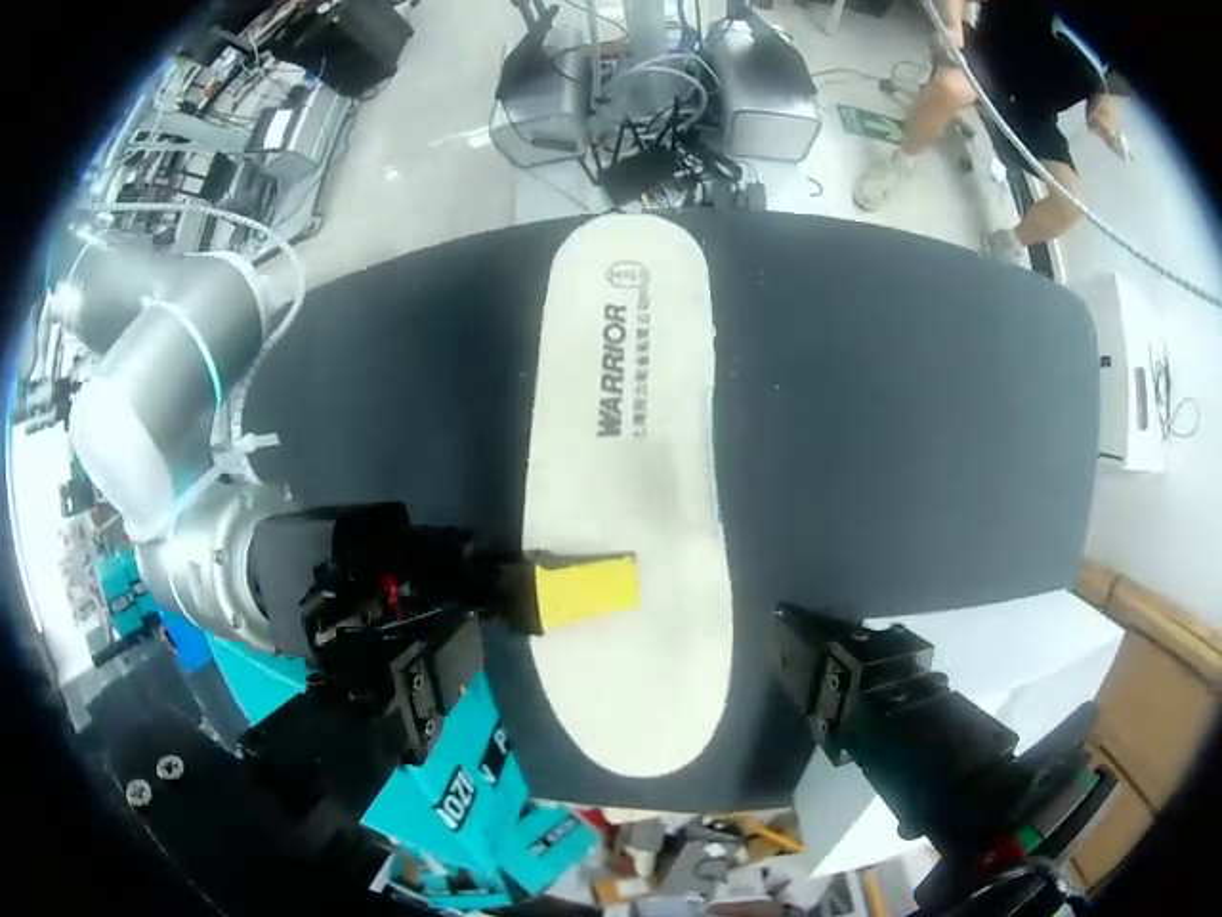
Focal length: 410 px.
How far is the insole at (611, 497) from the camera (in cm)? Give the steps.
True size ≈ 7.1 cm
Endpoints: (525, 503), (715, 490)
Apparent size = sqrt((715 - 525)^2 + (503 - 490)^2) = 190 px
Depth = focal length * true size / apparent size = 410 * 7.1 / 190 = 15.3 cm
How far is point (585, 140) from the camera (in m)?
0.75
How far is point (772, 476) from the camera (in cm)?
30.9
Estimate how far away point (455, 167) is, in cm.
97.0
